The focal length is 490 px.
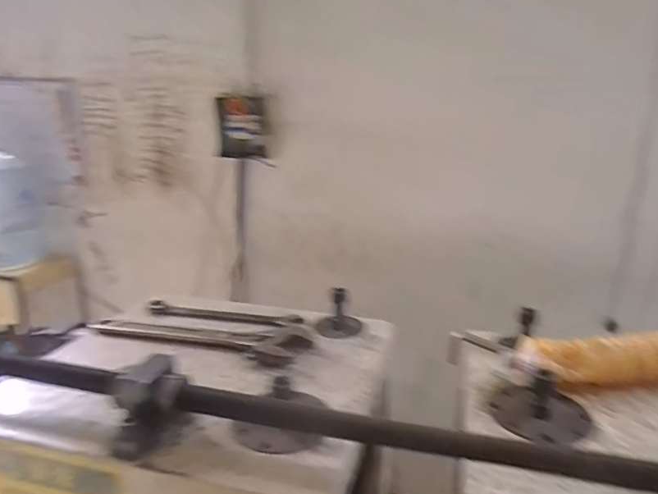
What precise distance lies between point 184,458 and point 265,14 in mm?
1595

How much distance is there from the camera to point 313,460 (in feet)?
1.344

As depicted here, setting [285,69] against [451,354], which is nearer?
[451,354]

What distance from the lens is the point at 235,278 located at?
6.125 feet

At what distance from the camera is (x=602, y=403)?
492 mm

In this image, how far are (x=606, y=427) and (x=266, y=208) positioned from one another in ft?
4.744

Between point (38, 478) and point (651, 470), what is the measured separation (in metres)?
0.484

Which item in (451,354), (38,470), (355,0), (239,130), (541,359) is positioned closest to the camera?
(38,470)

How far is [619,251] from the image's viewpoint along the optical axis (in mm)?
1486

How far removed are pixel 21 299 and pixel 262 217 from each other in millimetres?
1198

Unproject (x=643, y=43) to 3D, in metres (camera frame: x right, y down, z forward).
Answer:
(0.929, -0.603, 1.455)

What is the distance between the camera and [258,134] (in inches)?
67.41

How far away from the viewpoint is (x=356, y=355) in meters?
0.570

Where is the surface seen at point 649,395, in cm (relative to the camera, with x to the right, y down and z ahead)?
(32.2, 14.9, 49.6)

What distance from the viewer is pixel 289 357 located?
56.7 cm

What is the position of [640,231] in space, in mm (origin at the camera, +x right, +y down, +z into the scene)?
(910, -45, 1442)

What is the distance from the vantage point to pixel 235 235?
1850mm

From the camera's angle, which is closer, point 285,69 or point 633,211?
point 633,211

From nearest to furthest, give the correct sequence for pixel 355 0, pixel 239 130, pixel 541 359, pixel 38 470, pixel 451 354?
pixel 38 470, pixel 541 359, pixel 451 354, pixel 239 130, pixel 355 0

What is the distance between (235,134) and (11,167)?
86.3cm

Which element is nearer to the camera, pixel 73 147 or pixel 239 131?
pixel 239 131

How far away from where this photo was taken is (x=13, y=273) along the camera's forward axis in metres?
2.005

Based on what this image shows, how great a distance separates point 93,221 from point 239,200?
26.78 inches
